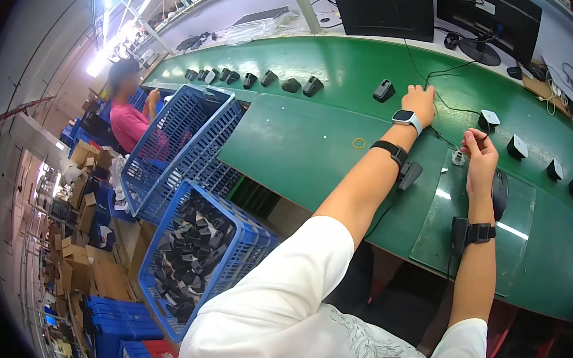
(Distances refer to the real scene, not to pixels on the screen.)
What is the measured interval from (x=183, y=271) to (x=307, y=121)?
719 mm

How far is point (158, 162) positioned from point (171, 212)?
52.5cm

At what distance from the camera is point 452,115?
410mm

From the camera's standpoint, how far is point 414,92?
410 mm

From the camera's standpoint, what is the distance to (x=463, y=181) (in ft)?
1.148

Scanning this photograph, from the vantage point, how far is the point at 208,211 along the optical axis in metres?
0.747

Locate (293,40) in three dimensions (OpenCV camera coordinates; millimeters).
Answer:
(30, -739, 940)

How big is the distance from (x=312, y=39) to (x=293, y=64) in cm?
24.6

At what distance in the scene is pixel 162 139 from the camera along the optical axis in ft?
3.512

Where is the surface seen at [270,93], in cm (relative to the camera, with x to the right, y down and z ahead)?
(-6.2, -32.1, 73.8)

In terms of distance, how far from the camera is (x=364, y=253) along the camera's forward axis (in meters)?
0.635

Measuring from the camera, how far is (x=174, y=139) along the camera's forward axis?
3.702ft

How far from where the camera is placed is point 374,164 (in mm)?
331

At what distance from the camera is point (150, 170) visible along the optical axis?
3.637 feet

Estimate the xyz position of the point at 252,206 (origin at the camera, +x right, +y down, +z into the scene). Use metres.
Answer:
(-0.202, 0.164, 1.222)

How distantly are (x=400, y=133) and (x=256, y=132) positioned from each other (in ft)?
1.513

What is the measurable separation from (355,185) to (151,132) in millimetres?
1136

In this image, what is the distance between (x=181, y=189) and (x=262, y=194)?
0.532 meters
